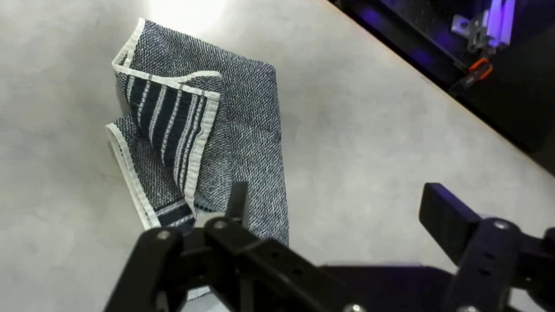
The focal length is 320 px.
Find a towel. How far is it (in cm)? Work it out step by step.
Position in the image: (195, 141)
Endpoints: (112, 122), (280, 137)
Span in pixels = √((280 - 112)² + (137 - 122)²) = 169 px
Real span ≈ 19.8 cm
Distance = focal length · real span / span in pixels = 320 · 19.8 / 169 = 37.5 cm
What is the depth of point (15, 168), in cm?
35.3
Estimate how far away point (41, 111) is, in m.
0.372
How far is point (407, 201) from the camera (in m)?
0.456
